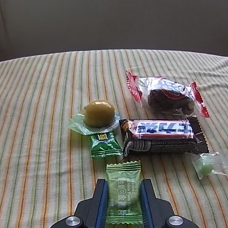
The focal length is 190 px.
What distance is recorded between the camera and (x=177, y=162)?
0.152 metres

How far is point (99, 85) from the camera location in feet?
0.737

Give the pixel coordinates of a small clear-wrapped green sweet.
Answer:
(211, 167)

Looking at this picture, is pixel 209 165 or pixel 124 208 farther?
pixel 209 165

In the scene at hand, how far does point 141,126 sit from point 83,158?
0.177ft

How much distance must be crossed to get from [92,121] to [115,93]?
5.9cm

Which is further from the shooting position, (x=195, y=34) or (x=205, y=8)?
(x=195, y=34)

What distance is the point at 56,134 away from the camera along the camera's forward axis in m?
0.168

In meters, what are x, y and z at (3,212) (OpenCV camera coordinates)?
(-0.083, 0.069, 0.109)

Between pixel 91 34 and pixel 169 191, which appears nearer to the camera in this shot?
pixel 169 191

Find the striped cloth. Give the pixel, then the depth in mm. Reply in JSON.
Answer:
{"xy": [19, 153], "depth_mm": 151}

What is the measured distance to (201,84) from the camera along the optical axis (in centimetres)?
24.6

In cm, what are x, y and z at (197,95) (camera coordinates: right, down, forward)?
(9.3, -2.3, 19.9)

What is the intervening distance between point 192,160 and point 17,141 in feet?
0.521

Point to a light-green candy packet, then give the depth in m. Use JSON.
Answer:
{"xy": [122, 198], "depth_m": 0.109}

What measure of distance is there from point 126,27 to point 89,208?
0.690 m

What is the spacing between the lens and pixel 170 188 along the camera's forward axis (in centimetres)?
13.4

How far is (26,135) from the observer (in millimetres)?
165

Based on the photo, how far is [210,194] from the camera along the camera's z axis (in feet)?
0.420

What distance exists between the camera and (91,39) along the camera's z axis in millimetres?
679
